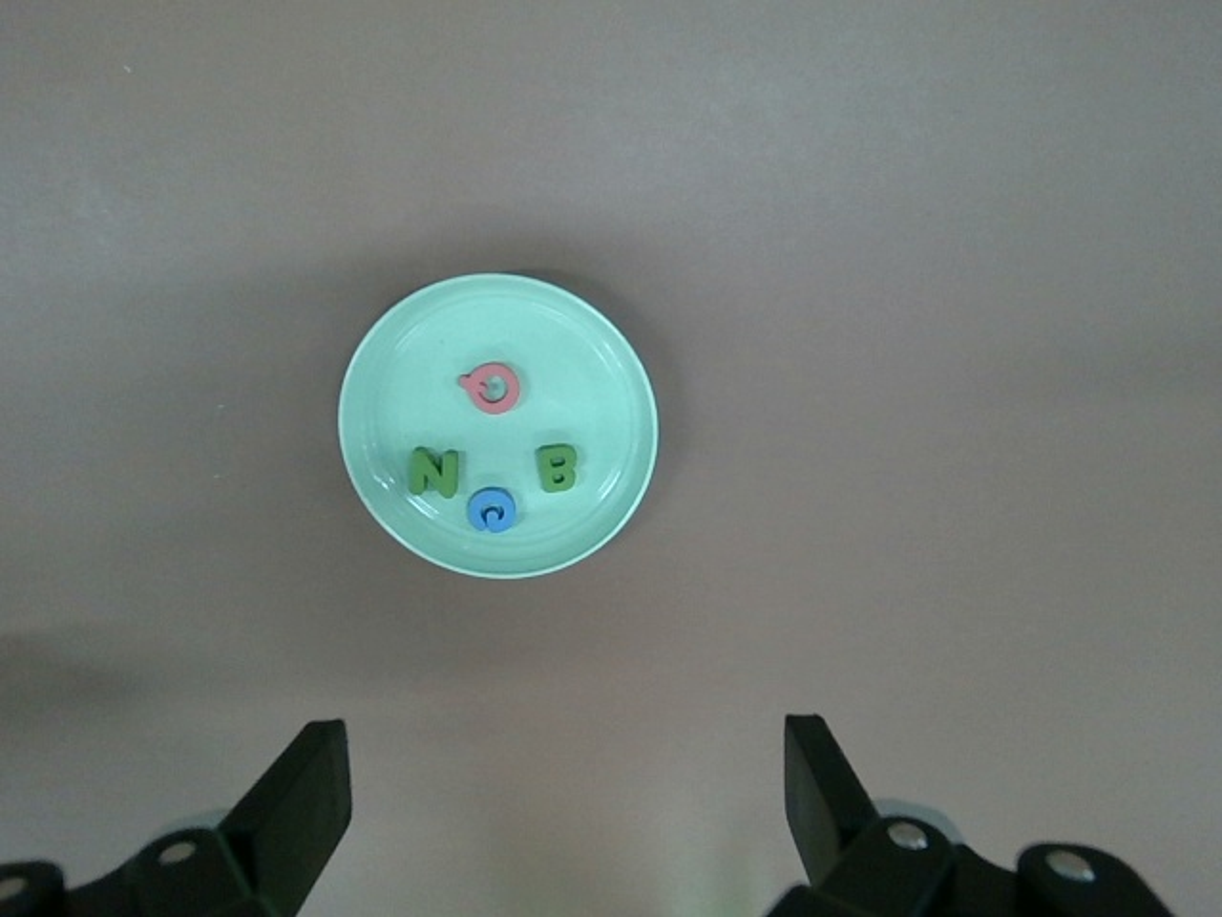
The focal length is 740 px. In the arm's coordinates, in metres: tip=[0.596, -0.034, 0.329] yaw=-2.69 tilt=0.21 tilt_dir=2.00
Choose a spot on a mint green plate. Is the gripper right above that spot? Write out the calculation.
Mint green plate: pixel (583, 396)
Going straight down, the gripper lands at: (595, 393)
Error right in the picture ≈ -0.008 m
Error up in the picture ≈ -0.001 m
Picture right, in the arm's axes = (cos(yaw), sin(yaw)) = (cos(-2.69), sin(-2.69)) = (-0.900, -0.436)
Picture up, in the arm's axes = (-sin(yaw), cos(yaw)) = (0.436, -0.900)
Move = error right · picture right + error up · picture up = -0.008 · (-0.900, -0.436) + (-0.001) · (0.436, -0.900) = (0.007, 0.004) m
New position = tip + move = (0.596, -0.034) + (0.007, 0.004) = (0.603, -0.030) m
Distance to move = √(0.007² + 0.004²) = 0.008 m
Lined up (within 0.02 m)? 0.008 < 0.02, so yes
